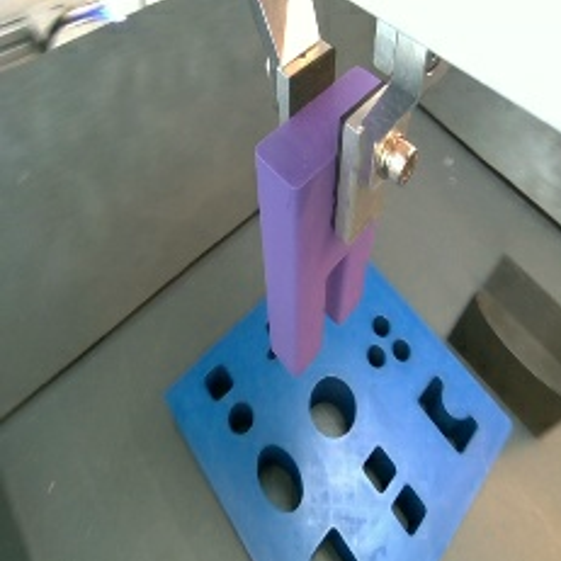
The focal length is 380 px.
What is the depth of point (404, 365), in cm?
36.5
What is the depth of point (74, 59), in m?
0.39
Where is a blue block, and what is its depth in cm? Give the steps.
Pixel: (401, 443)
Edges: (239, 532), (448, 350)
Apparent size = sqrt((448 - 239)**2 + (532 - 350)**2) = 277 px
Actual size ~ 22.8 cm
Distance from the camera = focal length * actual size / apparent size = 380 * 22.8 / 277 = 31.3 cm
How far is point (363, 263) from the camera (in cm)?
19.2
